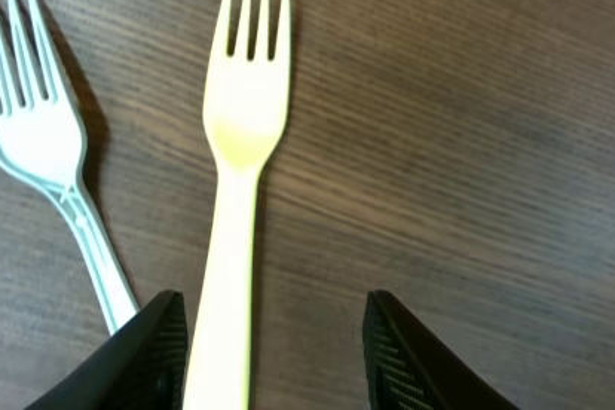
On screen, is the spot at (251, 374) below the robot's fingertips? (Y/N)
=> Y.
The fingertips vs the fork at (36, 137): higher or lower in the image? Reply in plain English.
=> In the image, the fingertips appear lower than the fork at (36, 137).
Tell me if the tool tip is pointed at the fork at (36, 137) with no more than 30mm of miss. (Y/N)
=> N
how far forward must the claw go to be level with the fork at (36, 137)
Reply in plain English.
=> Only counting the approach direction, the fork at (36, 137) is forward of the fingertip plane by 57mm.
